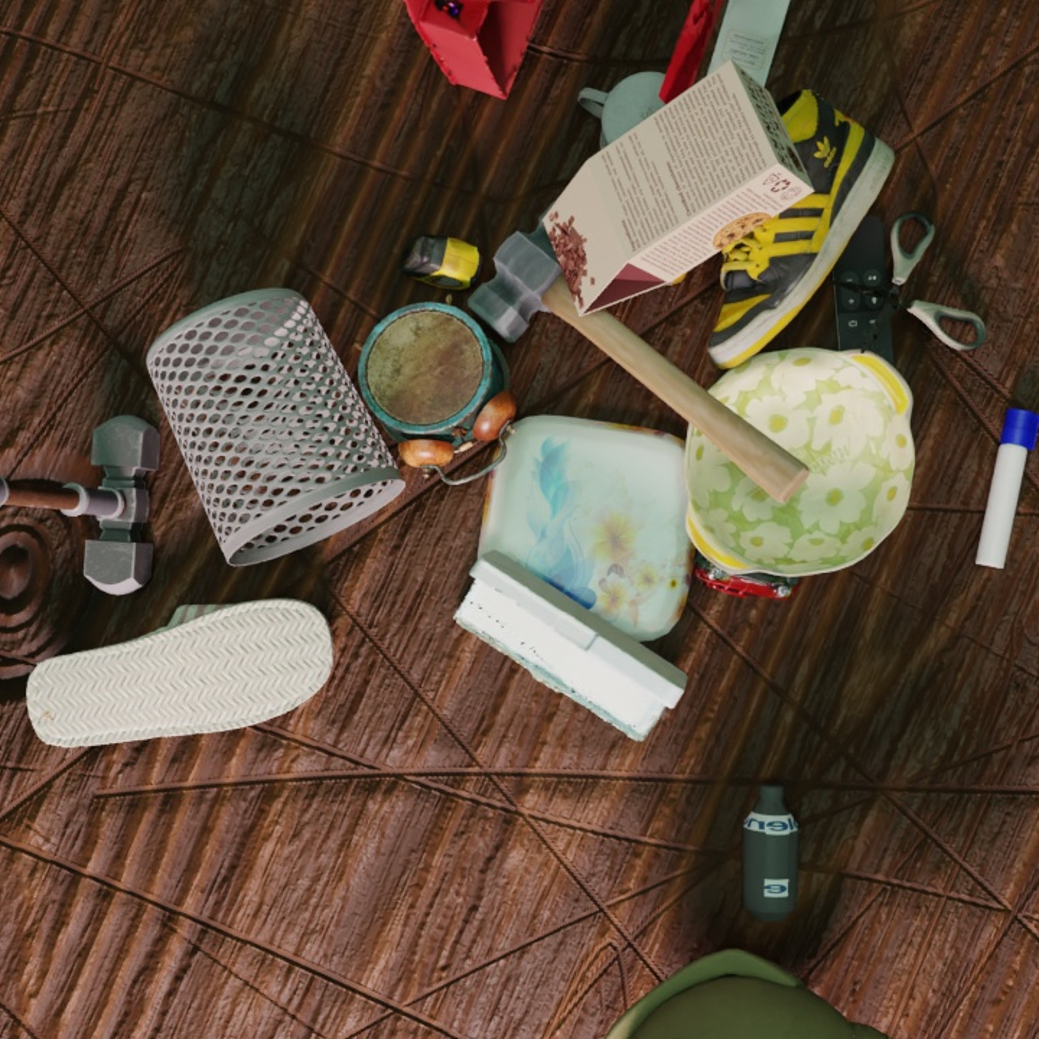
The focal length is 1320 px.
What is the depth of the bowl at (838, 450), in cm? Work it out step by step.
Edge pixels: (685, 462), (916, 462)
True size across the line of sight ≈ 19.4 cm
Size in pixels = 916 - 685 = 231 px
Distance from the camera = focal length × true size / size in pixels = 1320 × 19.4 / 231 = 110.9 cm
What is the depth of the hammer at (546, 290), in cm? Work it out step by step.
Edge pixels: (503, 240), (788, 499)
True size across the line of sight ≈ 31.6 cm
Size in pixels = √((788 - 503)² + (499 - 240)²) = 385 px
Distance from the camera = focal length × true size / size in pixels = 1320 × 31.6 / 385 = 108.3 cm
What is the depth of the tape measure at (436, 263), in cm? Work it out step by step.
Edge pixels: (411, 248), (476, 274)
True size across the line of sight ≈ 6.0 cm
Size in pixels = √((476 - 411)² + (274 - 248)²) = 70 px
Distance from the camera = focal length × true size / size in pixels = 1320 × 6.0 / 70 = 113.1 cm
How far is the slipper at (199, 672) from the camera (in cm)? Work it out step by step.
Edge pixels: (25, 696), (334, 653)
True size across the line of sight ≈ 26.9 cm
Size in pixels = √((334 - 25)² + (696 - 653)²) = 312 px
Distance from the camera = focal length × true size / size in pixels = 1320 × 26.9 / 312 = 113.8 cm
